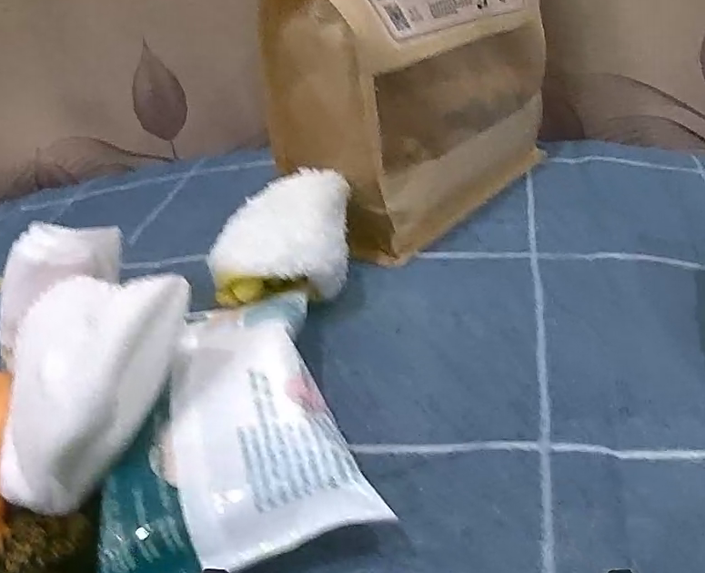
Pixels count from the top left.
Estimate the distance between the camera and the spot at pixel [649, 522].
about 14 cm
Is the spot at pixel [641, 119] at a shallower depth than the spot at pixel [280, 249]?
no
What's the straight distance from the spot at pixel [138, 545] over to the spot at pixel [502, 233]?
about 23 cm
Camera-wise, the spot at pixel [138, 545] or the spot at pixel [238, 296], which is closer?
the spot at pixel [138, 545]
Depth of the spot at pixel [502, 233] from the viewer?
about 29 cm
